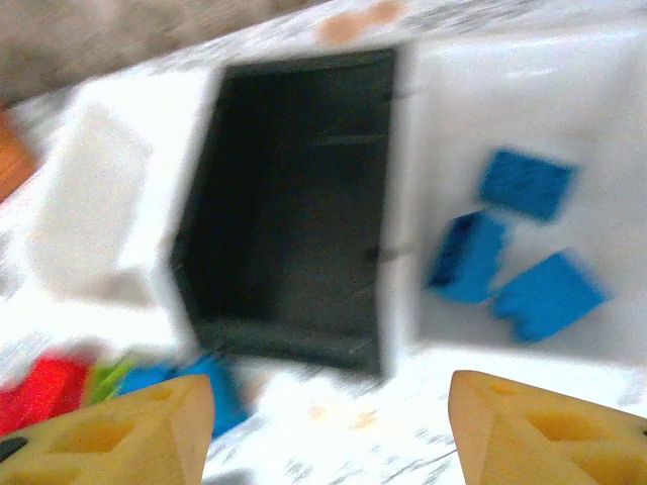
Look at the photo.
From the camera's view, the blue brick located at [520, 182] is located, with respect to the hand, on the right.
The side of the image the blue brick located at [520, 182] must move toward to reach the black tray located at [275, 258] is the left.
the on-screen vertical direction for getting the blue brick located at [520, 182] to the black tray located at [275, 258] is down
